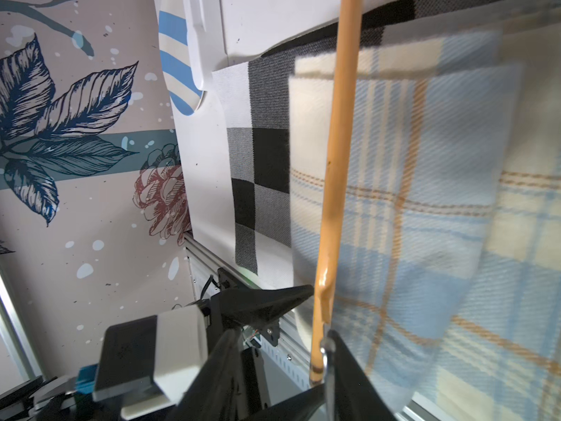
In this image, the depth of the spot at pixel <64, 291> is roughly 21.0 in.
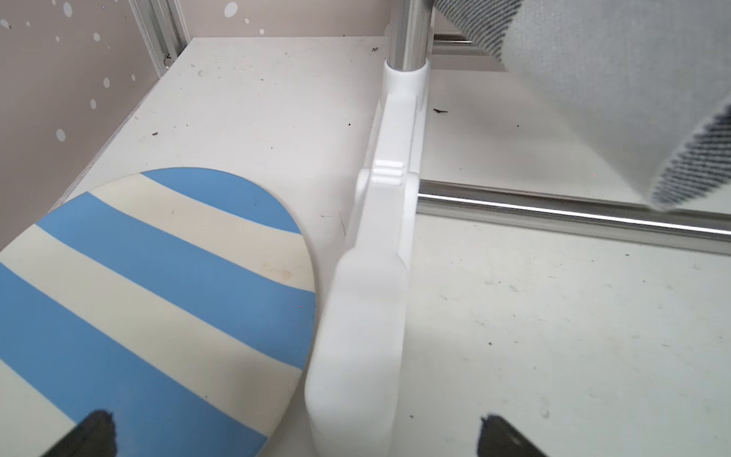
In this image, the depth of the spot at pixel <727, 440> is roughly 6.7 in.
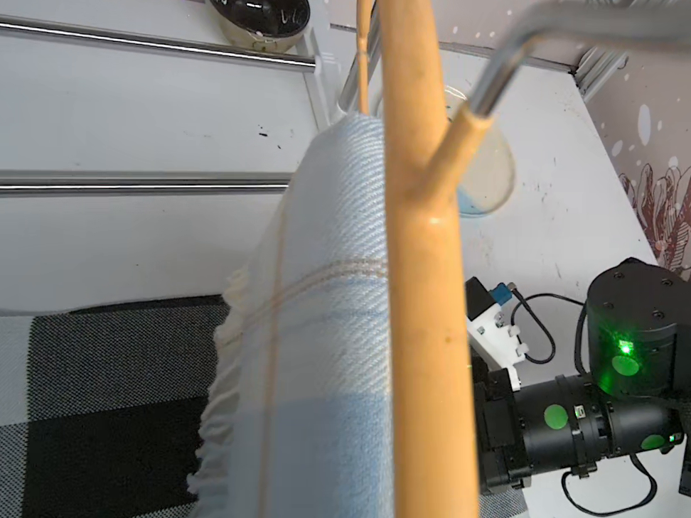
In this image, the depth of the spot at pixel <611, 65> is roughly 32.6 in.
